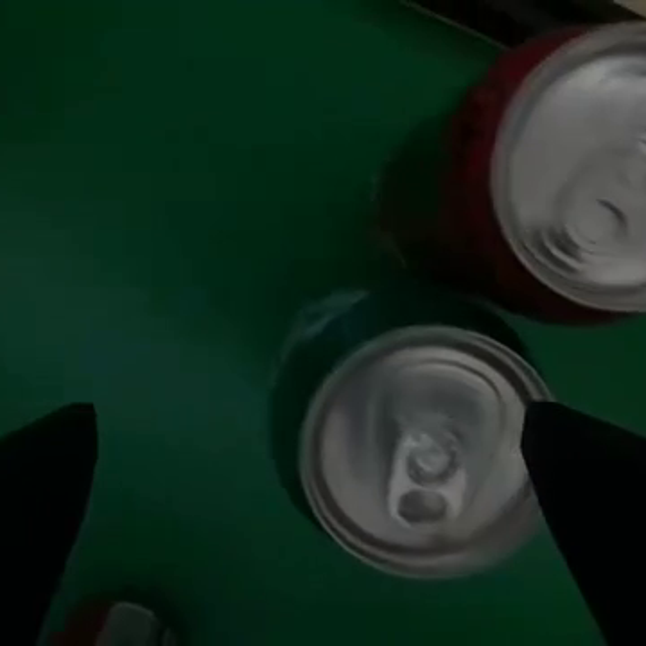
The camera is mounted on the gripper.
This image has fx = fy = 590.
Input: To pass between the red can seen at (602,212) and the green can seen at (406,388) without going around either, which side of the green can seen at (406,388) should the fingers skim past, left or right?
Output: right
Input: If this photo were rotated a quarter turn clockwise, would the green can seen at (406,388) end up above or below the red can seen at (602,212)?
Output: above
